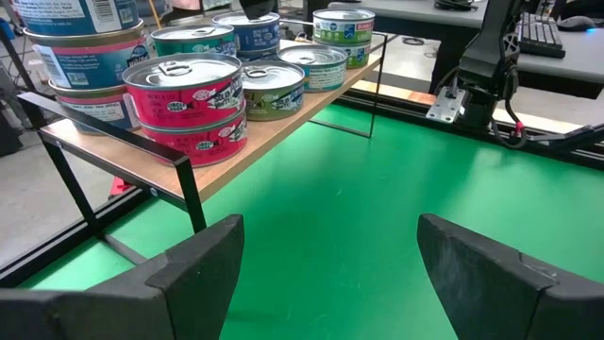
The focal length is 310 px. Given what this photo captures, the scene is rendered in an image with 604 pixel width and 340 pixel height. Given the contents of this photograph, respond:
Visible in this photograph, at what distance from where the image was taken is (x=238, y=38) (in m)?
0.359

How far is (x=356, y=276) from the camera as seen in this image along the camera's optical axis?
0.329 m

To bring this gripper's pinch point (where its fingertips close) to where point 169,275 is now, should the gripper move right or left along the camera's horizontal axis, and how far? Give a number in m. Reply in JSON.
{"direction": "left", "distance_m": 0.038}

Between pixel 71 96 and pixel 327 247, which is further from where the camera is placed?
pixel 327 247

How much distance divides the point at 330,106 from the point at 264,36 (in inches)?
12.77

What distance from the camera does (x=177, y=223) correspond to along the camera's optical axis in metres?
0.389

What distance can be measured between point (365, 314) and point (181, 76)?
262mm

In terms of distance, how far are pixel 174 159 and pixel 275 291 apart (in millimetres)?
189

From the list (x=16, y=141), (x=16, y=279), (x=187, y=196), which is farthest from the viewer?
(x=16, y=141)

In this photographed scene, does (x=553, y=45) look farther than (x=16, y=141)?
No

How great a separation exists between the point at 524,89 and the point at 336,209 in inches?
27.12

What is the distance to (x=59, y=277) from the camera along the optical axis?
324mm

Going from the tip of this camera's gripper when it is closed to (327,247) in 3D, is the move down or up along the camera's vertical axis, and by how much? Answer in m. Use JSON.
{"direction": "down", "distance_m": 0.069}

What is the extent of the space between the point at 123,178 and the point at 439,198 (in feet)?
1.269

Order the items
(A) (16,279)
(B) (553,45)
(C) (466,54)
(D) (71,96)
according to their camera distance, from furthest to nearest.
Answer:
1. (B) (553,45)
2. (C) (466,54)
3. (A) (16,279)
4. (D) (71,96)

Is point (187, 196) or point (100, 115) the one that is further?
point (100, 115)

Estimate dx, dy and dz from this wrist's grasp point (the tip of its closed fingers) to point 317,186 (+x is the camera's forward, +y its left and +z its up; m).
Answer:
(0.344, -0.009, -0.001)

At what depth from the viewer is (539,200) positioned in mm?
429

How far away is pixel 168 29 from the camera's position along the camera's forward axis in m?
0.320

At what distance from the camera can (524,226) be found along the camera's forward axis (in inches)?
15.35

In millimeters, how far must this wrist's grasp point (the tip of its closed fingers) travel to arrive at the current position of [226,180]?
147

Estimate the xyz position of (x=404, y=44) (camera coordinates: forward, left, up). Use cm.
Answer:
(383.4, -125.5, 161.2)

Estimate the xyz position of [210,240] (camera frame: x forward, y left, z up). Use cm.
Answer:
(8.2, 2.5, -1.8)

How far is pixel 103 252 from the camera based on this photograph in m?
0.350

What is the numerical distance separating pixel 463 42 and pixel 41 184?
2.214m

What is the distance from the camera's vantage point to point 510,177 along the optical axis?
473 millimetres

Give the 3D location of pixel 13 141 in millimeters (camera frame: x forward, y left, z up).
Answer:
(2005, 1926, 210)
